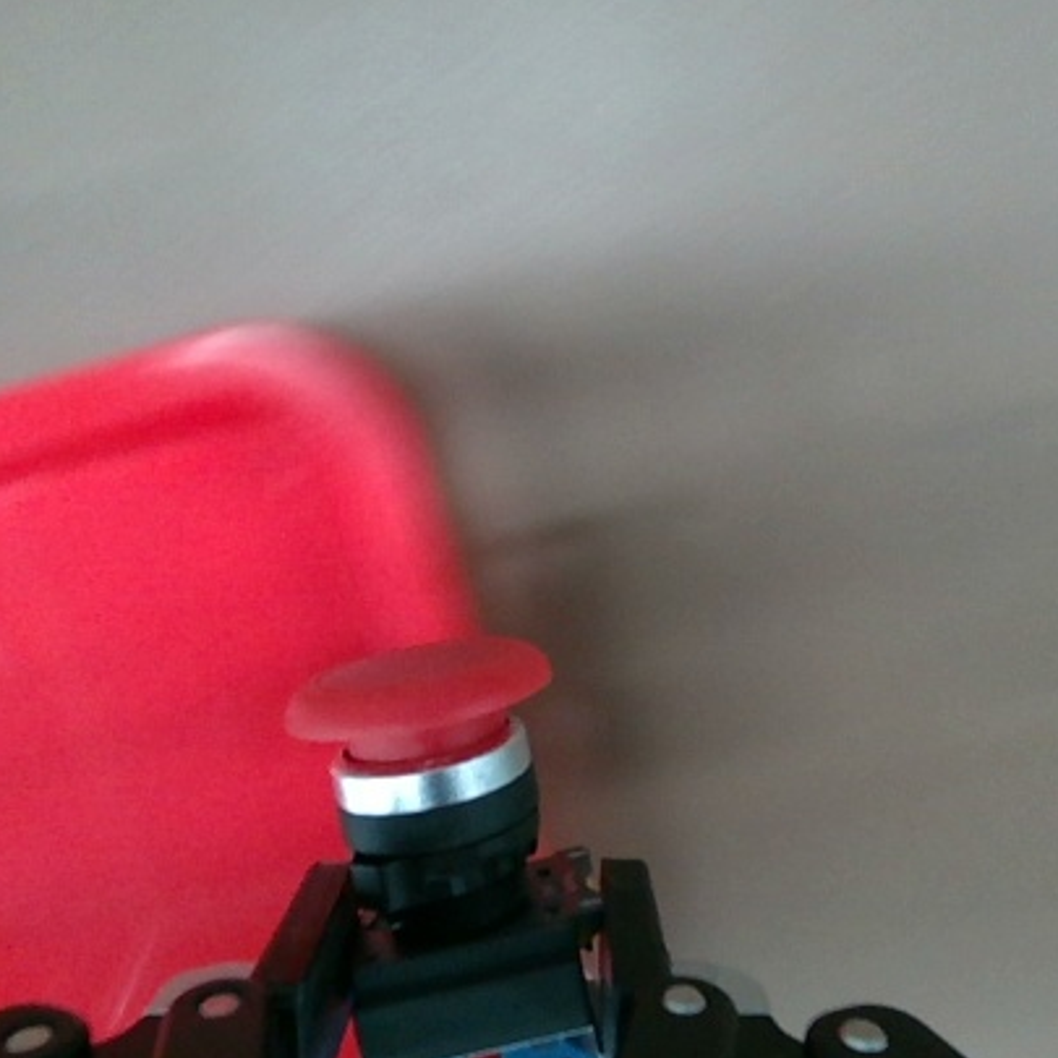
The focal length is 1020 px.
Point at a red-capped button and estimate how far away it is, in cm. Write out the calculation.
Pixel: (434, 701)
Edges: (287, 724), (541, 688)
Size in the image = √((541 - 287)² + (724 - 688)²) = 257 px
Physical size ≈ 4.2 cm
Depth = focal length · physical size / size in the image = 1020 · 4.2 / 257 = 16.7 cm
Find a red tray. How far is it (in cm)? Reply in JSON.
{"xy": [11, 628], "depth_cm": 27.9}
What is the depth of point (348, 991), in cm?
14.5
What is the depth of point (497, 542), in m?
0.277
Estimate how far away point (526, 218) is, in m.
0.249
